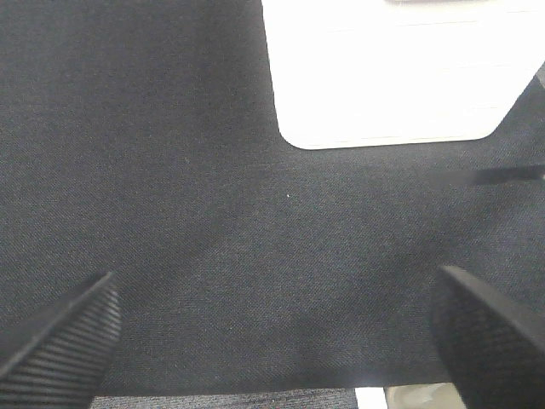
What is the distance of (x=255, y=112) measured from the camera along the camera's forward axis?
45.7 cm

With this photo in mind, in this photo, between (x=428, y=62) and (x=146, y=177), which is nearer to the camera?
(x=428, y=62)

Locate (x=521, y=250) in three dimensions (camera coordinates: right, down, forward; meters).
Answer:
(0.211, 0.051, 0.365)

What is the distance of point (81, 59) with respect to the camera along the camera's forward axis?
1.666 feet

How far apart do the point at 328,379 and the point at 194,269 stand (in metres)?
0.14

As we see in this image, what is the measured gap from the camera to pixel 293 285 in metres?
0.35

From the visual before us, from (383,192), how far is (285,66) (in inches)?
5.91

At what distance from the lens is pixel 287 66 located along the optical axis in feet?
1.10

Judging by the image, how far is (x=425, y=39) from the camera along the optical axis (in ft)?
1.02

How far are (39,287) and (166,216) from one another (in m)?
0.12

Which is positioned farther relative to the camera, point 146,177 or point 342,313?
point 146,177

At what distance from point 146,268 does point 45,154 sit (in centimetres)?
17.2

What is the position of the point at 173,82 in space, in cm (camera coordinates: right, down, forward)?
(-11.3, -12.2, 48.4)

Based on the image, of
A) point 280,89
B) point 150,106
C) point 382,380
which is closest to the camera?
point 382,380

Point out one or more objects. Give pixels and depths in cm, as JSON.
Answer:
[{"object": "white basket", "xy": [392, 76], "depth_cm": 34.1}]

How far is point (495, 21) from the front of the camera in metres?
0.30

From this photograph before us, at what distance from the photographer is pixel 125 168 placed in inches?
16.54

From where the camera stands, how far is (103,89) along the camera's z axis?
48.0 centimetres
